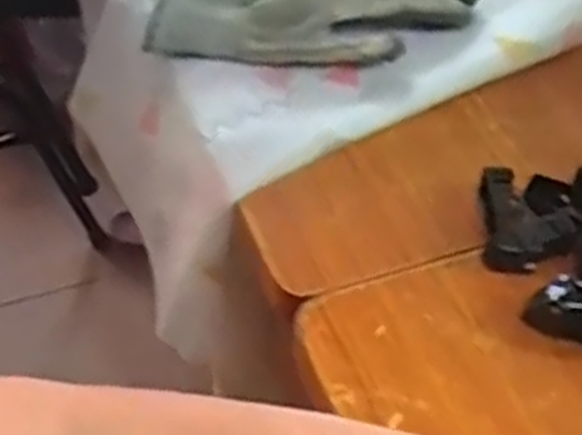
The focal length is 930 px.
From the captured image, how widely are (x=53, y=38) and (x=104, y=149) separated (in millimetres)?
641

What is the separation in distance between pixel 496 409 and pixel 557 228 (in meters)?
0.111

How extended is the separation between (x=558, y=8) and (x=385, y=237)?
24.3 cm

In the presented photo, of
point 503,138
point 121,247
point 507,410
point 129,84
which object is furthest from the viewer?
point 121,247

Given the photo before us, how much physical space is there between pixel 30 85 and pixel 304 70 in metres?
0.550

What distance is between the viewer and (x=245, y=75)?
59.5 centimetres

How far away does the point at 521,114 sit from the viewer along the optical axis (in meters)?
0.588

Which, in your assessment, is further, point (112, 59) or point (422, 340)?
point (112, 59)

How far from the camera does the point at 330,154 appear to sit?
0.549 metres

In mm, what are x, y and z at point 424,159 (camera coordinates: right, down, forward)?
(80, -35, 557)

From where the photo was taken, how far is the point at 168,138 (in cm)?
59.4

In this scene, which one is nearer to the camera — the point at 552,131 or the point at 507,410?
the point at 507,410

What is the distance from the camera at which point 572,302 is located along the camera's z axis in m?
0.462

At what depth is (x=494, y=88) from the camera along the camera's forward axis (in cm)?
60.0

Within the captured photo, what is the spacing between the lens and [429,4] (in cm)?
63.0

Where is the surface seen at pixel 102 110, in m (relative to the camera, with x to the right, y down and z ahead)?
(-0.134, -0.076, 0.693)

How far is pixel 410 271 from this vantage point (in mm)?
505

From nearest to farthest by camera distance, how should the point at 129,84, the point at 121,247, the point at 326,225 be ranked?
the point at 326,225 < the point at 129,84 < the point at 121,247

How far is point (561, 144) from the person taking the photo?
579mm

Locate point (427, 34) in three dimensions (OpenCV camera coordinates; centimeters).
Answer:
(8.9, -12.0, 61.1)

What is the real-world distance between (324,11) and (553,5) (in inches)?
6.48

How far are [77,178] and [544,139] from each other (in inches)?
29.16

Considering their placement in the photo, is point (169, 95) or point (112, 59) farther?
point (112, 59)
